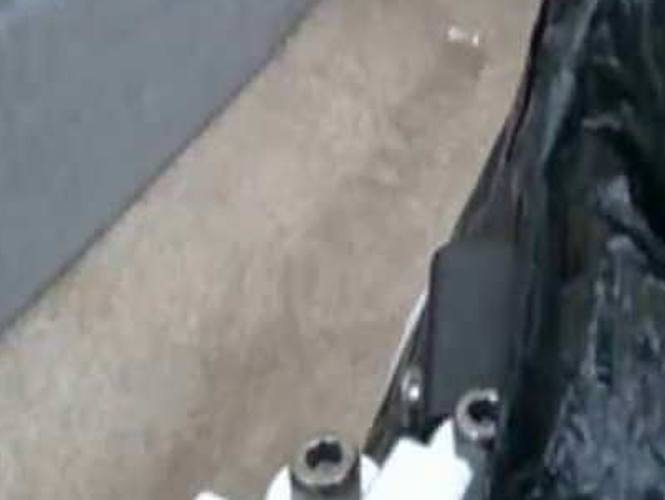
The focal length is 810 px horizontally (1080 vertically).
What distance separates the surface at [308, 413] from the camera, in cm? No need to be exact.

57

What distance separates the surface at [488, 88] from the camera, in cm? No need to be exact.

79

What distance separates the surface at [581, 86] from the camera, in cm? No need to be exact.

11

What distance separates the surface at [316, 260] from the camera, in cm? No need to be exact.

64

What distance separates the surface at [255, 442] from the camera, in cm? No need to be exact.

55

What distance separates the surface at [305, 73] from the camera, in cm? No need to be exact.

77

